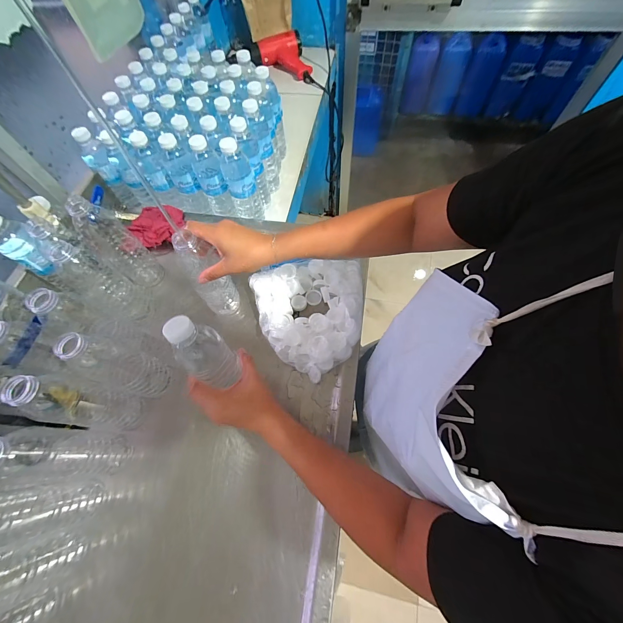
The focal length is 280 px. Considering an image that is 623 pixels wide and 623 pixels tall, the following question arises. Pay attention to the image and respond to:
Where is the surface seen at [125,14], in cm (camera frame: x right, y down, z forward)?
(-44.1, -70.2, 66.6)

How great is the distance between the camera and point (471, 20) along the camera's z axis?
88.0 centimetres

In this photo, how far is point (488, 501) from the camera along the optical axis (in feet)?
0.592

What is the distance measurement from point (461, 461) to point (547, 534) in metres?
0.061

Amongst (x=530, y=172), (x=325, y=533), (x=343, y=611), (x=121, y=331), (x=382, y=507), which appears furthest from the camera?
(x=343, y=611)

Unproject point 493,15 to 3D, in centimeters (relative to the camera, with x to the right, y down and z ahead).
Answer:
(56.3, -91.6, 87.1)

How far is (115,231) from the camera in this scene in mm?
483

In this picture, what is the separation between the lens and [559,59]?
1.595 meters

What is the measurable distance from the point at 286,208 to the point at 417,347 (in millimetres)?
562

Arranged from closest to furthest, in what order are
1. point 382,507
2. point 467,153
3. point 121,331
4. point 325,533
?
point 382,507, point 325,533, point 121,331, point 467,153

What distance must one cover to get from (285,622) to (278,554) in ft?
0.242

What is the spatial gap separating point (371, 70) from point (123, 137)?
5.635 feet

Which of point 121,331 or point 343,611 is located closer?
point 121,331

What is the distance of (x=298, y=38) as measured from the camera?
3.257 ft

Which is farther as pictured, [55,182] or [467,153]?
[467,153]

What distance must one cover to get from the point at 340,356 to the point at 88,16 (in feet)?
2.885

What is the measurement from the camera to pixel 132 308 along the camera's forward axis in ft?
1.834

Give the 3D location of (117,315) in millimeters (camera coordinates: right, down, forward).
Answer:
(-370, 8, 539)

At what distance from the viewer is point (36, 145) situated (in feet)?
1.769

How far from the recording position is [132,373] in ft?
1.371

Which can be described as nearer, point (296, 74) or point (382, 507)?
point (382, 507)

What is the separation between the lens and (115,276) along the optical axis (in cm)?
54.0

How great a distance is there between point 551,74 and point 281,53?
1.733 m
